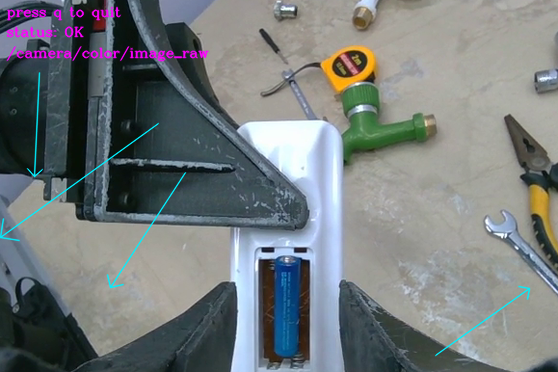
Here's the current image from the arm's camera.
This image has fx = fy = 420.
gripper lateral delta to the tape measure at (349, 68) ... Right 6.8 cm.
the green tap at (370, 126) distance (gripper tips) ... 30.5 cm.
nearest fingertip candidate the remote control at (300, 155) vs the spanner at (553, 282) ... The remote control.
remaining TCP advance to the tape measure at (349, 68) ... 35.8 cm.
